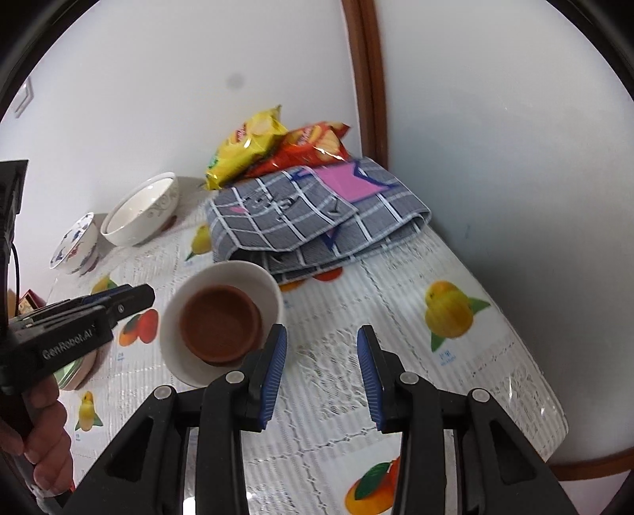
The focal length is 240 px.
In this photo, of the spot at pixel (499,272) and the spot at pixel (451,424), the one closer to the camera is the spot at pixel (451,424).
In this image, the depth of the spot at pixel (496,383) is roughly 6 inches.
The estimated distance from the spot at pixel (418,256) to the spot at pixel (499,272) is 8 inches.
